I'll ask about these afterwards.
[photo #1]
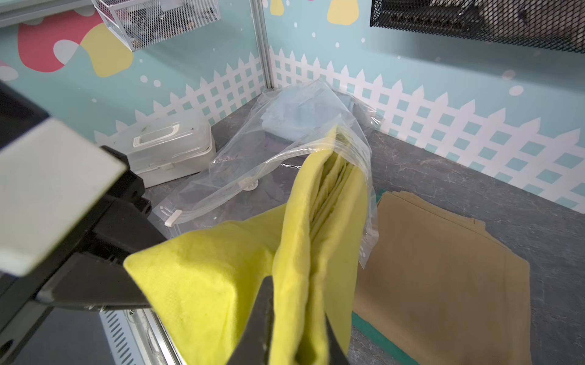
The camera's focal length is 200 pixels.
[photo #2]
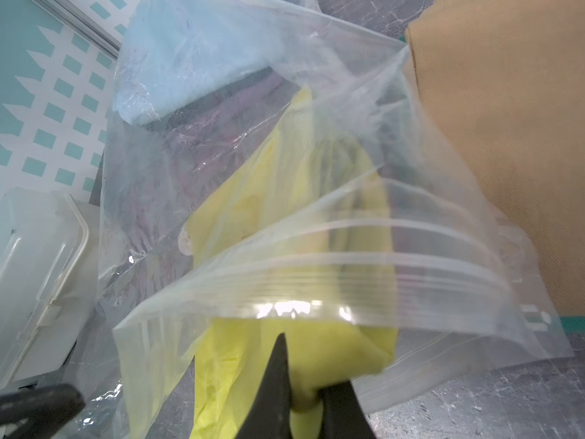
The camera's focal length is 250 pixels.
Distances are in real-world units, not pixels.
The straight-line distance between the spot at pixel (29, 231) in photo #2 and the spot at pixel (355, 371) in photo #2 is 46.5 cm.
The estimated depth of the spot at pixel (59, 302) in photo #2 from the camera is 40.2 cm.
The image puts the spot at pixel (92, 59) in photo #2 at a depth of 62.4 cm.
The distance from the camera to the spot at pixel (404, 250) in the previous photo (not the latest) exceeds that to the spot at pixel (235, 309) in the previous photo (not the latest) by 28.4 cm.
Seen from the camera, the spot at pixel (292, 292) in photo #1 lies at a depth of 7.2 cm.
